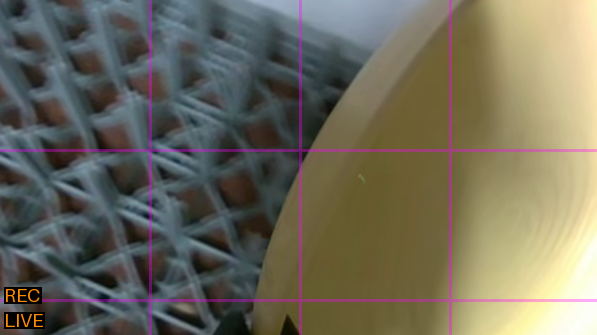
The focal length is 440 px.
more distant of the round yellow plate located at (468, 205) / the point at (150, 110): the point at (150, 110)
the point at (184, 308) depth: 292 millimetres
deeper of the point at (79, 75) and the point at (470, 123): the point at (79, 75)
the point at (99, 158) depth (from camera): 318 millimetres
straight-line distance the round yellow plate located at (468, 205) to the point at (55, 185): 286 millimetres
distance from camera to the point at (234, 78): 370 millimetres
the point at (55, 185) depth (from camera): 303 millimetres
